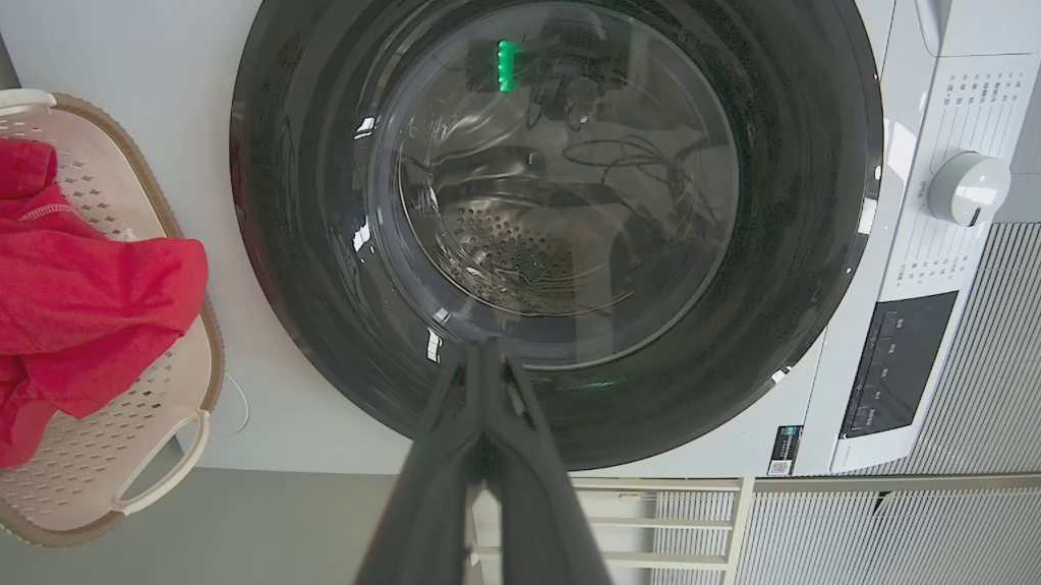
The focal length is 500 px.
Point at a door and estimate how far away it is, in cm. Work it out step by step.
Pixel: (813, 247)
Edges: (234, 191), (865, 191)
Apparent size = 865 - 234 = 631 px
Physical size: about 44.0 cm
Distance from the camera = focal length * physical size / apparent size = 500 * 44.0 / 631 = 34.9 cm
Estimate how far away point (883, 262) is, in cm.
39.5
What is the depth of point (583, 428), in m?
0.435
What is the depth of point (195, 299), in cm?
37.3
